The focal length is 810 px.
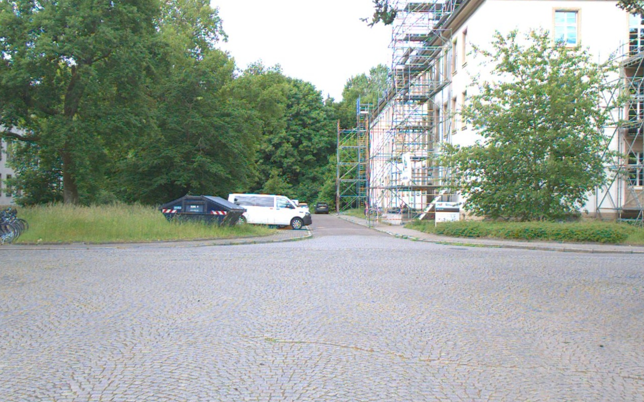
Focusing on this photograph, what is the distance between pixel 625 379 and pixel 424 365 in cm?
179

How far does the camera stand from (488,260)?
2180 cm

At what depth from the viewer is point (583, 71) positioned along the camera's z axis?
36312 millimetres

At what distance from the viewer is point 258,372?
723cm

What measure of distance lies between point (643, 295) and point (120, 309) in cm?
892

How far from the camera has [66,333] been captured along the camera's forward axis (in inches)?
374

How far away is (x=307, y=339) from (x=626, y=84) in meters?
37.7

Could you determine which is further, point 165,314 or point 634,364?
point 165,314

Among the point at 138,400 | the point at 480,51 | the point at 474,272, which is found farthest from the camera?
the point at 480,51

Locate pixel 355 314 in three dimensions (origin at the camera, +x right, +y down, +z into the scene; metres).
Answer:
(0.46, 1.48, 11.01)

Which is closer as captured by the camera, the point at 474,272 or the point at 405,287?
the point at 405,287

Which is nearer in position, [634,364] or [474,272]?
[634,364]

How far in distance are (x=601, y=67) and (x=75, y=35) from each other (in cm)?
2848

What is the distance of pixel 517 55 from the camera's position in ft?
120

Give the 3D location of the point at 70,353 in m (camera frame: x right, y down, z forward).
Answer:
(-2.56, 1.48, 8.18)

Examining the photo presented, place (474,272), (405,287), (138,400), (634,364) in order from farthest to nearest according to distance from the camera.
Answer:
(474,272), (405,287), (634,364), (138,400)

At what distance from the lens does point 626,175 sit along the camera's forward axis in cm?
4213

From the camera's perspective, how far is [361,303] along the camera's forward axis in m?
12.1

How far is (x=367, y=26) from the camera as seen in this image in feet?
42.0

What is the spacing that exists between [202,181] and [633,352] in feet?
188

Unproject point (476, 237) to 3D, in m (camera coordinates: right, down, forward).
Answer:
(6.61, 1.51, 34.51)

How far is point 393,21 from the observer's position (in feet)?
42.9

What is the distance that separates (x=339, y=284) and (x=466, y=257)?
27.8ft
